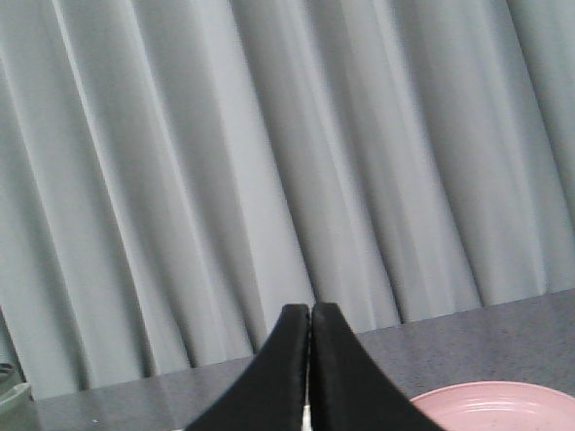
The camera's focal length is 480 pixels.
You point straight at the round pink plate after moving 0.189 meters to the right and 0.250 meters down.
The along-axis distance from the fingertips to the round pink plate works out to 0.229 meters.
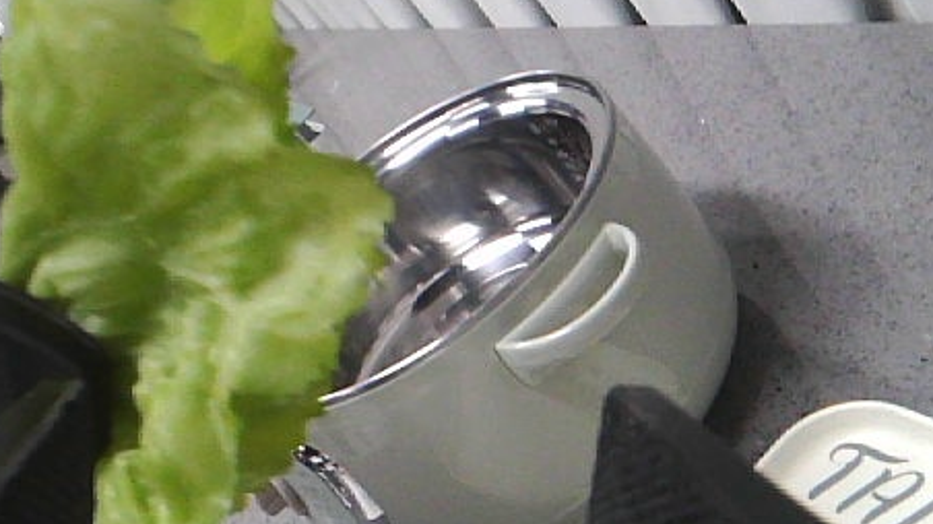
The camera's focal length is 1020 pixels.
The along-axis distance from the fingertips to the pot works out to 0.272 meters.
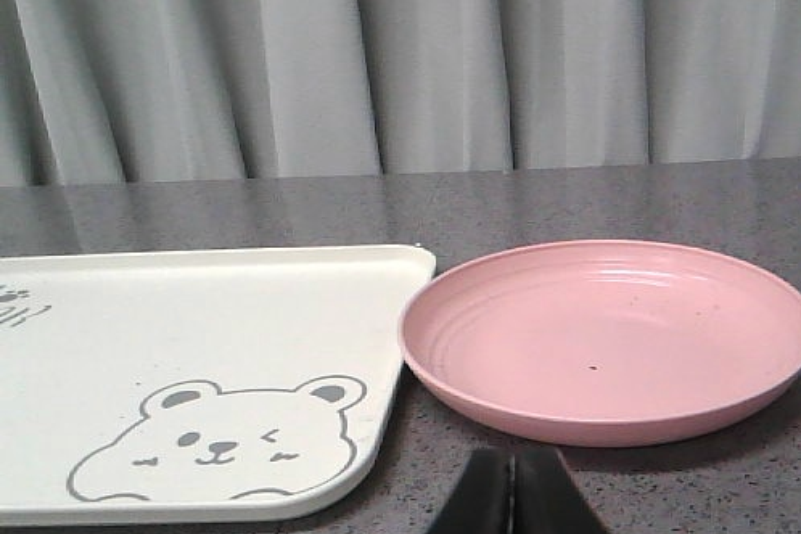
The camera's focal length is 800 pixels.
The along-axis distance from the fingertips to the pink plate works out to 0.265 meters.
